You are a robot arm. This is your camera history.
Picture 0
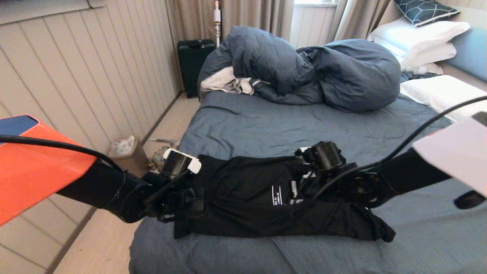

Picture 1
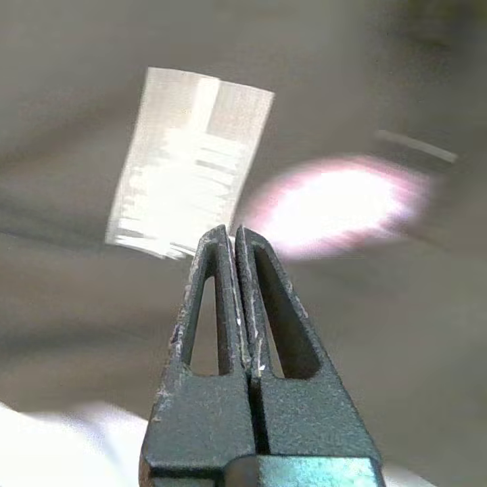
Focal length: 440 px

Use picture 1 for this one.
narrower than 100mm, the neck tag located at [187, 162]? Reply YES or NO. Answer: YES
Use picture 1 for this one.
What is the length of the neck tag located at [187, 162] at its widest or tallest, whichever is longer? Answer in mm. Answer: 86mm
